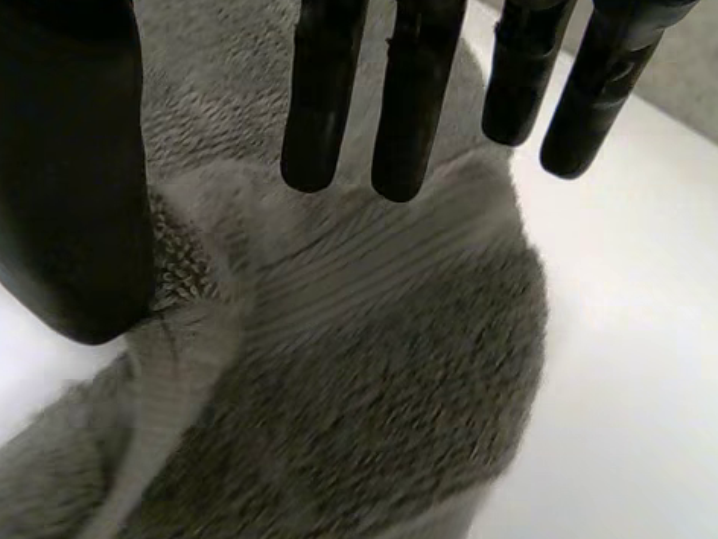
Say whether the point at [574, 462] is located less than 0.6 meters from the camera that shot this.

Yes

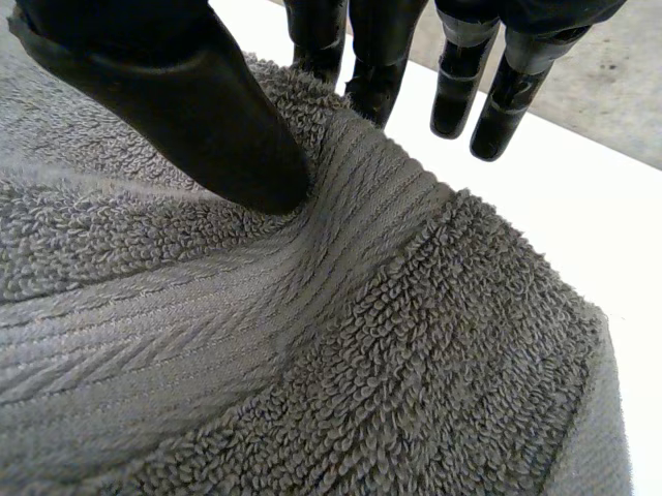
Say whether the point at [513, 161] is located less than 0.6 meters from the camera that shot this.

Yes

